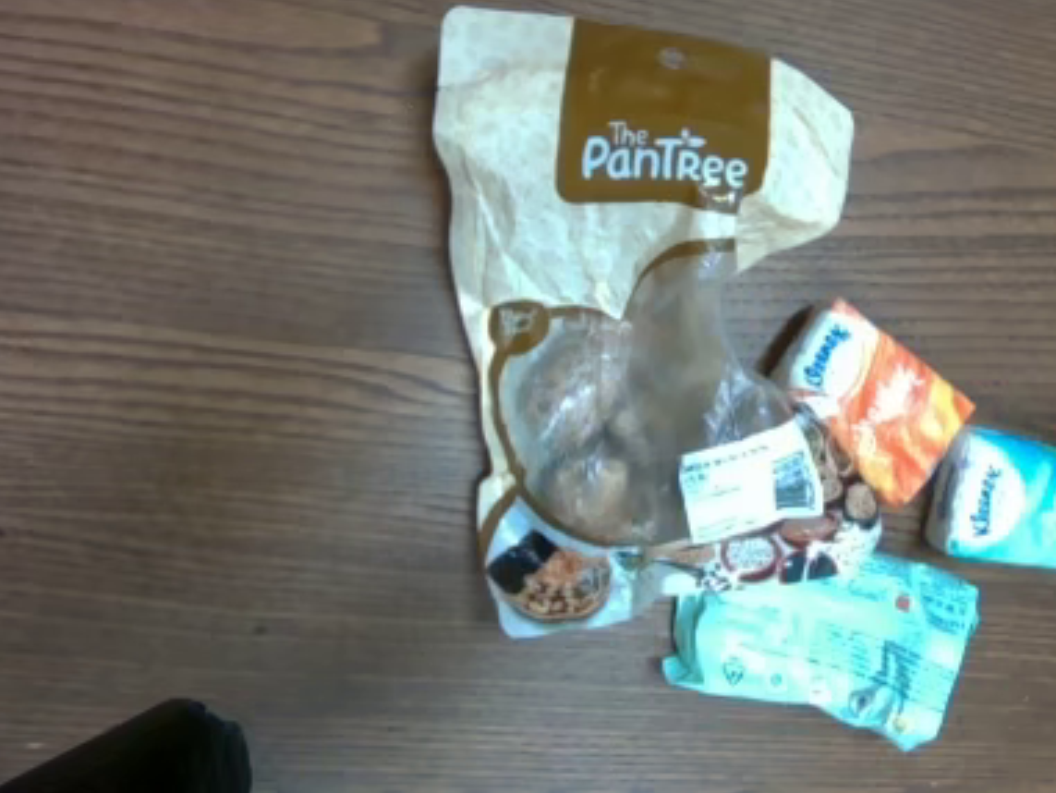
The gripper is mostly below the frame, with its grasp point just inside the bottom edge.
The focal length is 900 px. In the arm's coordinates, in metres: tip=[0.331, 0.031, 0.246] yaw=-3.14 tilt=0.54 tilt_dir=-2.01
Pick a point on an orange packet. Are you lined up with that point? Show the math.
Orange packet: pixel (891, 408)
Spot straight below the gripper: (489, 548)
Error right in the picture ≈ 0.152 m
Error up in the picture ≈ 0.054 m
Picture right, in the arm's axes = (cos(yaw), sin(yaw)) = (cos(-3.14), sin(-3.14)) = (-1.000, -0.002)
Picture up, in the arm's axes = (-sin(yaw), cos(yaw)) = (0.002, -1.000)
Move = error right × picture right + error up × picture up = 0.152 × (-1.000, -0.002) + 0.054 × (0.002, -1.000) = (-0.152, -0.054) m
Goal = tip + move = (0.331, 0.031) + (-0.152, -0.054) = (0.179, -0.023) m
Length of the move = √((-0.152)² + (-0.054)²) = 0.161 m
Lined up (within 0.02 m)? 0.161 ≥ 0.02, so no
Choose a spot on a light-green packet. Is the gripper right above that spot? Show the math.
Light-green packet: pixel (841, 644)
Spot straight below the gripper: (489, 548)
Error right in the picture ≈ 0.132 m
Error up in the picture ≈ -0.037 m
Picture right, in the arm's axes = (cos(yaw), sin(yaw)) = (cos(-3.14), sin(-3.14)) = (-1.000, -0.002)
Picture up, in the arm's axes = (-sin(yaw), cos(yaw)) = (0.002, -1.000)
Move = error right × picture right + error up × picture up = 0.132 × (-1.000, -0.002) + (-0.037) × (0.002, -1.000) = (-0.132, 0.037) m
Goal = tip + move = (0.331, 0.031) + (-0.132, 0.037) = (0.199, 0.068) m
Length of the move = √((-0.132)² + 0.037²) = 0.137 m
Lined up (within 0.02 m)? 0.137 ≥ 0.02, so no
